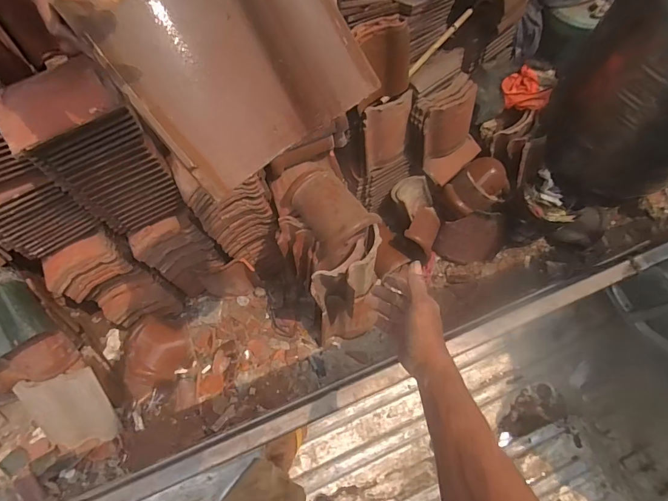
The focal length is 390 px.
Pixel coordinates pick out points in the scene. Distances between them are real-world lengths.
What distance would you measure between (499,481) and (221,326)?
1785 mm

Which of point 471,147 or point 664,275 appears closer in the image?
point 664,275

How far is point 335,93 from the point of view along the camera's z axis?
21.15 inches

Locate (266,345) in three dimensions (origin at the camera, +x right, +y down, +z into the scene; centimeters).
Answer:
(-35.1, 48.4, 195.0)

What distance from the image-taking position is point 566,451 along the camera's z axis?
1202 millimetres

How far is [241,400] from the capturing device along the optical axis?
184.4 centimetres

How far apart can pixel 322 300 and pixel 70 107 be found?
109.3cm

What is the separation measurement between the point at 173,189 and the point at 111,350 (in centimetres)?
104.5

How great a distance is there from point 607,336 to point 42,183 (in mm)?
1879

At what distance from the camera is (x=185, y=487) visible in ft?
3.64

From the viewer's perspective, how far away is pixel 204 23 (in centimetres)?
50.2

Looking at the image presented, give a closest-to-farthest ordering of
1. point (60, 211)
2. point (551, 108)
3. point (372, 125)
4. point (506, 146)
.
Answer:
point (60, 211)
point (372, 125)
point (506, 146)
point (551, 108)

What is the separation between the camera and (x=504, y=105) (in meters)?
1.90

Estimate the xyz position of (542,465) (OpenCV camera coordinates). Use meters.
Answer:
(0.626, 0.651, 1.206)

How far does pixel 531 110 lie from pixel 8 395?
278.6 cm

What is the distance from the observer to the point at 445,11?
63.13 inches

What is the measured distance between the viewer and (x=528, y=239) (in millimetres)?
2078

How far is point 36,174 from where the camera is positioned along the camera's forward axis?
1135 mm

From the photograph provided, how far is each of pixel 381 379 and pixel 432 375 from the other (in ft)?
1.18

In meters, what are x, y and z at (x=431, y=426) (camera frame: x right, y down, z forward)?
(0.110, 0.200, 0.446)

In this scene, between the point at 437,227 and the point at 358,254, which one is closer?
the point at 358,254

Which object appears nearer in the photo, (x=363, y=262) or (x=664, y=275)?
(x=664, y=275)

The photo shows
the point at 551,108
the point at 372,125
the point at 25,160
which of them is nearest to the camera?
the point at 25,160
